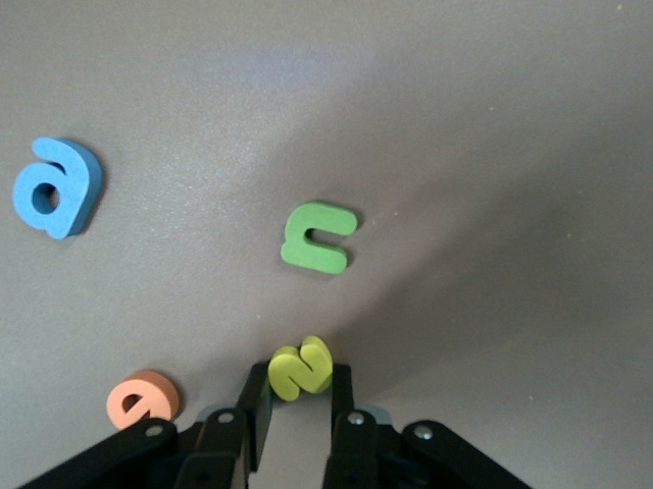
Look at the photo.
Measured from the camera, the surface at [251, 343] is 16 cm away.
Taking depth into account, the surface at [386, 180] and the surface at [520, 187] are 5 cm apart.
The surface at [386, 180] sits 14 cm from the camera.
